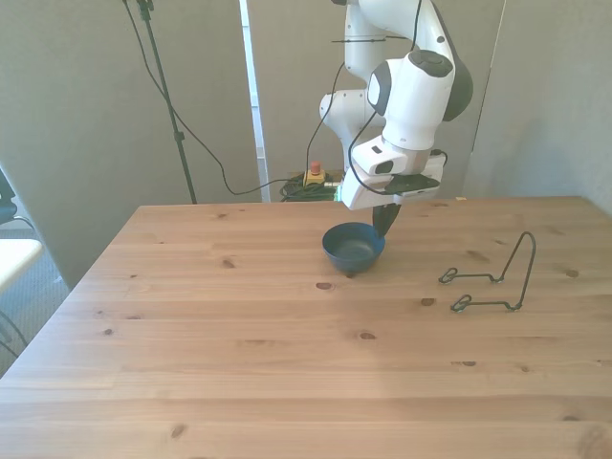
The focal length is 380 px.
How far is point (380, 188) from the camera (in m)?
0.666
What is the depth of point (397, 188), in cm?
68.3
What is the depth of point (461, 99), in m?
0.644
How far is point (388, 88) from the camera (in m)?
0.607
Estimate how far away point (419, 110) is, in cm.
56.4
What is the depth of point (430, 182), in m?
0.708
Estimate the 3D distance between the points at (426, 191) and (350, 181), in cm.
16.9
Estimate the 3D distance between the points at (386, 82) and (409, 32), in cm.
21.3
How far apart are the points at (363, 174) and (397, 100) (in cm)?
12.5
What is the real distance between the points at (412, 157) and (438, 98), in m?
0.097
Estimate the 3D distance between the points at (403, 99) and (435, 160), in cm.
16.6
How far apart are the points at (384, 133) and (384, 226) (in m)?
0.200
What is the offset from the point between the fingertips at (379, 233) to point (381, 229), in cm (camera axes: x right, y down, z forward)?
-0.1, -1.0, -2.6
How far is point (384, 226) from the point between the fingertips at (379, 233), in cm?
3.1
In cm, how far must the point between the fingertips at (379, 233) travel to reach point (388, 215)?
5.7
